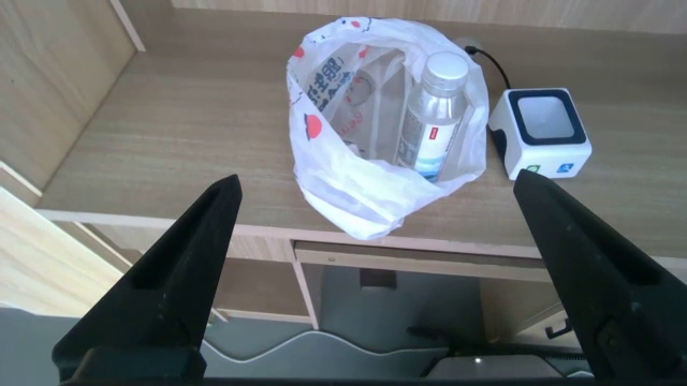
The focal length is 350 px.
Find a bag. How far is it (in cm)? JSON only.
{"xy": [356, 62], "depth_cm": 54.0}
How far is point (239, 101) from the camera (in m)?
0.557
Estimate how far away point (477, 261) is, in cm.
51.4
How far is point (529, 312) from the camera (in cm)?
80.6
